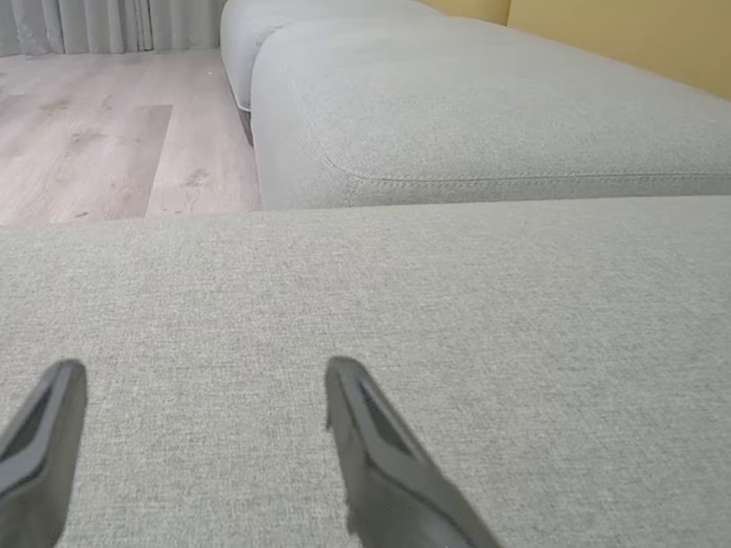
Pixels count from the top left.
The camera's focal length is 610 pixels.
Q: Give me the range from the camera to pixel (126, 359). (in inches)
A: 9.3
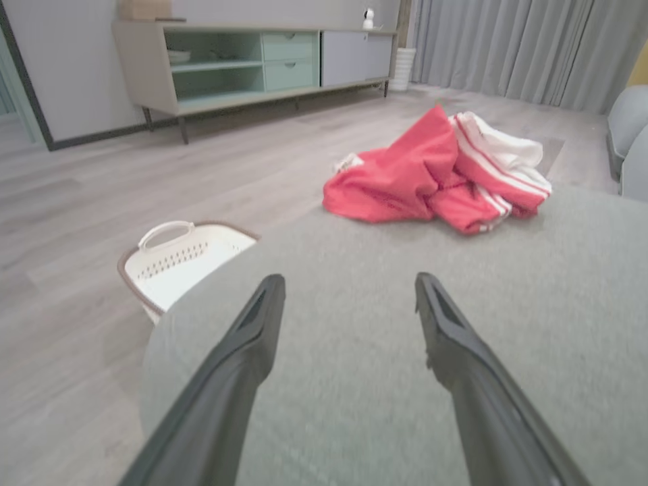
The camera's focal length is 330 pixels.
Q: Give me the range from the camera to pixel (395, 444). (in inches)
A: 6.2
